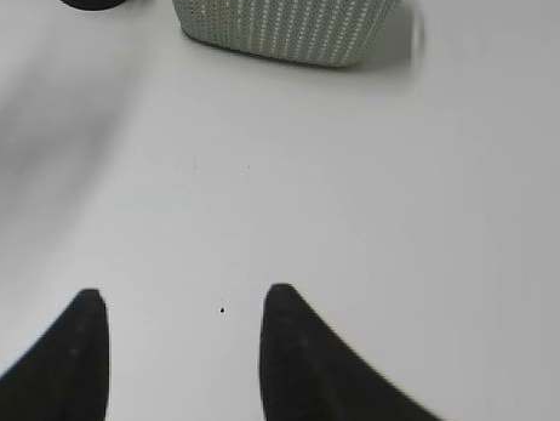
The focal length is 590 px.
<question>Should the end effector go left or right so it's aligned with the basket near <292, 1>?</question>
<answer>right</answer>
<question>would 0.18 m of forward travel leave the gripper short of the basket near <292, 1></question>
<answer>yep</answer>
